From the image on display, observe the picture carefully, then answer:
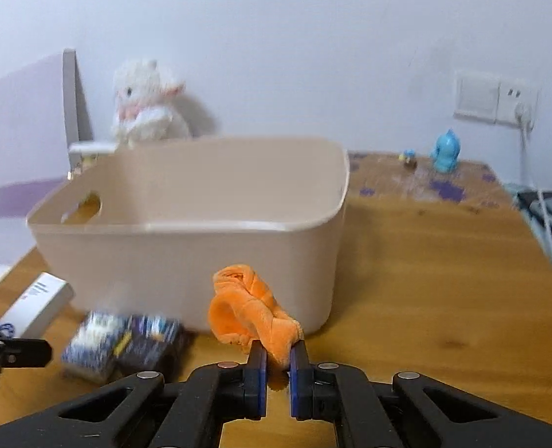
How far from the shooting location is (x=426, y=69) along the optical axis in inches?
22.83

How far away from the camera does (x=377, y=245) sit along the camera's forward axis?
1.352 feet

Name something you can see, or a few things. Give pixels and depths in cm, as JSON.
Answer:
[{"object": "blue figurine", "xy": [447, 151], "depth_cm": 56.9}, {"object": "orange plush toy", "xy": [249, 310], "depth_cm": 13.3}, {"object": "wall socket", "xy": [497, 102], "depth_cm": 56.7}, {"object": "white plush toy", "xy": [148, 102], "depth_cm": 61.0}]

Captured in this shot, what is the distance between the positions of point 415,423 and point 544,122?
2.422 ft

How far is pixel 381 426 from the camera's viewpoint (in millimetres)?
62

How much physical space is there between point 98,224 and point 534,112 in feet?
2.476

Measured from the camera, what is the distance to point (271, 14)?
0.588 meters

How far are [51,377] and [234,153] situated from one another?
0.309m

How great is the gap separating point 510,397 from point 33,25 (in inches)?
42.43

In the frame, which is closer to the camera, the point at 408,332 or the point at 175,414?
the point at 175,414

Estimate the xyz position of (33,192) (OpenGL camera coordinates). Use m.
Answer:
(-0.600, 0.095, -0.768)

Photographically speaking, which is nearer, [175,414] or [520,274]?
[175,414]

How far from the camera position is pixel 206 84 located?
0.679 metres

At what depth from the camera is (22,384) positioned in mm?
262

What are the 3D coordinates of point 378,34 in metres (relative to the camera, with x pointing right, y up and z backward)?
(0.176, 0.338, -0.569)

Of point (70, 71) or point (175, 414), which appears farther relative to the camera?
point (70, 71)

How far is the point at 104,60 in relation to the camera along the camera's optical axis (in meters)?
0.682

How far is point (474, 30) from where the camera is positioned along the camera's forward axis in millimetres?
518
